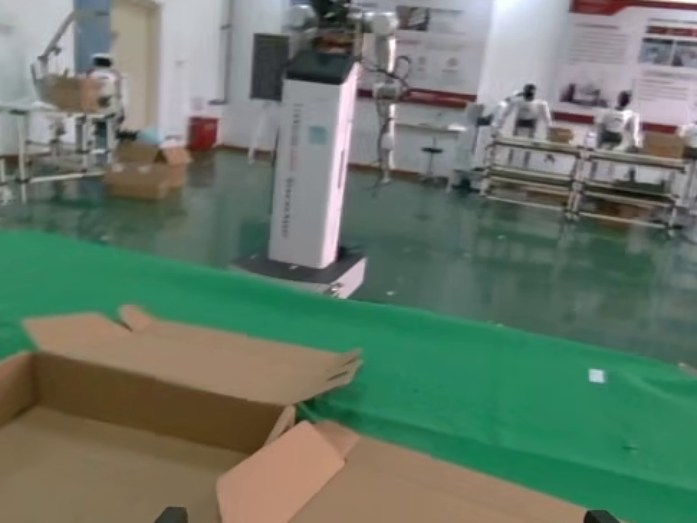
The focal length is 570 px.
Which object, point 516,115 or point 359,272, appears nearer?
point 359,272

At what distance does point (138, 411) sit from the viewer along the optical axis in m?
0.473

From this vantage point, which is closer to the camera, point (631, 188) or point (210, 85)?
point (631, 188)

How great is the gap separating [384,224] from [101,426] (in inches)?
171.35

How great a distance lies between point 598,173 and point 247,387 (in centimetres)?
612.2

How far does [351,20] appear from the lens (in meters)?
2.618

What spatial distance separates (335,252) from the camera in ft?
9.670

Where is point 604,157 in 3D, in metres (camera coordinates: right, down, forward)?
(2.598, -1.054, 5.778)

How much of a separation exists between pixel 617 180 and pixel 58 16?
5.649m

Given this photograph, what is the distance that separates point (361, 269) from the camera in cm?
293.1

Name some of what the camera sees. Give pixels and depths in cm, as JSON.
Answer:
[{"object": "empty box", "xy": [68, 444], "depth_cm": 44.1}]

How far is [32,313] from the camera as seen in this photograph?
2.227 feet

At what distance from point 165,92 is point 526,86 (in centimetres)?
402.1

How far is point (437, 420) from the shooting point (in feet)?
1.786

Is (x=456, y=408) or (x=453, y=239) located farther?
(x=453, y=239)

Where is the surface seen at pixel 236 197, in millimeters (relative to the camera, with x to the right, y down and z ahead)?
(-1038, -587, 5243)

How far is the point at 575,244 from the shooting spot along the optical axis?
4846 millimetres

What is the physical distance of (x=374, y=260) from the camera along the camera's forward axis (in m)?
3.851
